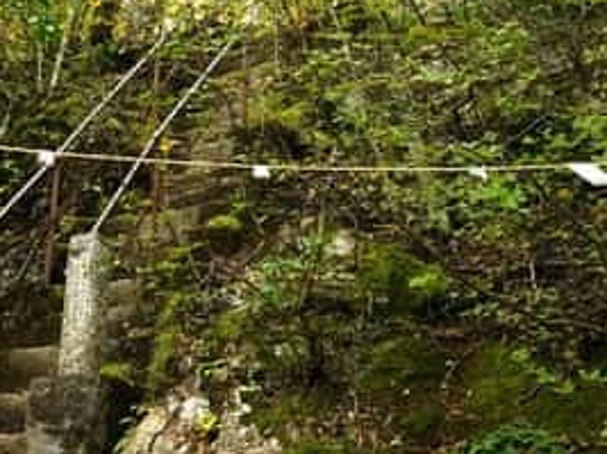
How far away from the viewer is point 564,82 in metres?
4.76

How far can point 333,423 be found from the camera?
14.6 ft

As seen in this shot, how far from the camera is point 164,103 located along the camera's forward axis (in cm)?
758

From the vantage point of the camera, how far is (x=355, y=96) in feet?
16.9

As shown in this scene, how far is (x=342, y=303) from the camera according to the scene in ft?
16.3

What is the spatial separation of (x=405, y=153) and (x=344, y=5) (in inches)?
63.4

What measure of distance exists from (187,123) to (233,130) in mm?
877

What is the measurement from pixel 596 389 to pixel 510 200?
0.96 meters

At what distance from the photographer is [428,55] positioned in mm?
5487

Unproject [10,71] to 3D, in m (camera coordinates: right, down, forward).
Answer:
(-2.44, -1.30, 7.97)

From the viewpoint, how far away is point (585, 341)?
4412 mm

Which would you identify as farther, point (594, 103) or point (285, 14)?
point (285, 14)

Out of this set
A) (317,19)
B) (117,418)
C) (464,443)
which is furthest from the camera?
(317,19)

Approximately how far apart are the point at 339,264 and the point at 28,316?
8.43 feet

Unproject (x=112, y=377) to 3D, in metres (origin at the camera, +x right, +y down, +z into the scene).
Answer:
(-1.01, 0.80, 5.07)

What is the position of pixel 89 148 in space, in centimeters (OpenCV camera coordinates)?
(-165, -61, 743)

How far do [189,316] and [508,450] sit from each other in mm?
2047

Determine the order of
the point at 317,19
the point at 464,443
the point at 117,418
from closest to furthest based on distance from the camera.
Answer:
the point at 464,443 < the point at 117,418 < the point at 317,19

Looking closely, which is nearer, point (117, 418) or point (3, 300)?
point (117, 418)

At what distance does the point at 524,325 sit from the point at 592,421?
2.20 feet

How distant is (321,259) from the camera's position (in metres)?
4.77

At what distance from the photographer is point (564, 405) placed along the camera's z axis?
13.8 feet

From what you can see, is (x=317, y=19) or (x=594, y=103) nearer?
(x=594, y=103)
